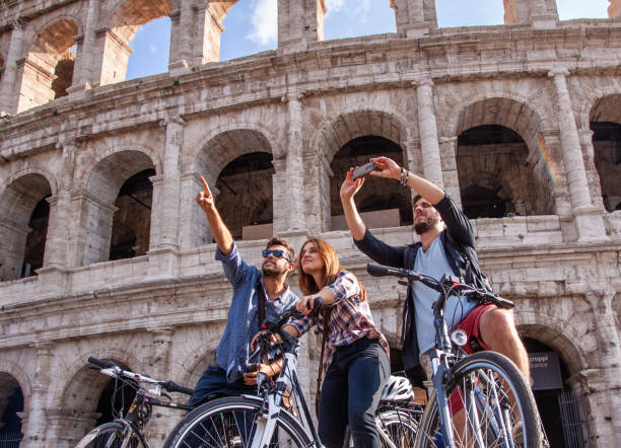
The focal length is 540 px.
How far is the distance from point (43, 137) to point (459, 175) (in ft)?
36.2

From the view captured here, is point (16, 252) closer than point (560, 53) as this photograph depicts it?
No

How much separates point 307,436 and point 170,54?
1285cm

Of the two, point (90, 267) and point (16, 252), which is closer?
point (90, 267)

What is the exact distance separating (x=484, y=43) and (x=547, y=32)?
53.2 inches

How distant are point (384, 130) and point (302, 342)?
17.9ft

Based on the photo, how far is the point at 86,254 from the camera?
12.8m

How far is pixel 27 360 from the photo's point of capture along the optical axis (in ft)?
39.8

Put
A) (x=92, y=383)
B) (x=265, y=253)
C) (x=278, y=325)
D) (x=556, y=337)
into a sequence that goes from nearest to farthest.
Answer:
(x=278, y=325) < (x=265, y=253) < (x=556, y=337) < (x=92, y=383)

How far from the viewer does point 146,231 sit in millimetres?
16281

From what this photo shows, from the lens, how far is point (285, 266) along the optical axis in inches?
159

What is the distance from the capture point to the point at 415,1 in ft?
41.9

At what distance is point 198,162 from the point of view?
501 inches

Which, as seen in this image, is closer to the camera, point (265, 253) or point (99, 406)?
point (265, 253)

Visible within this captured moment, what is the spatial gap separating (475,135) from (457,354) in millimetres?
12129

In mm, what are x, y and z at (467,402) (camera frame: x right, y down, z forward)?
(798, 912, 2732)

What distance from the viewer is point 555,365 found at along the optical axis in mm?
10500

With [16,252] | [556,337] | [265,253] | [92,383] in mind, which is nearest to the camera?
[265,253]

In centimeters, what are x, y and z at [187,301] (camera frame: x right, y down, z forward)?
(-257, 162, 1118)

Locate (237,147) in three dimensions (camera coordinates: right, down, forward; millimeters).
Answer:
(-1807, -1908, 13367)

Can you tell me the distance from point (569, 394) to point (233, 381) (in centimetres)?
872

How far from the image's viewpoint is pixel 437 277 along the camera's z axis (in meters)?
3.54

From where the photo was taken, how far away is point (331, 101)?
40.4ft
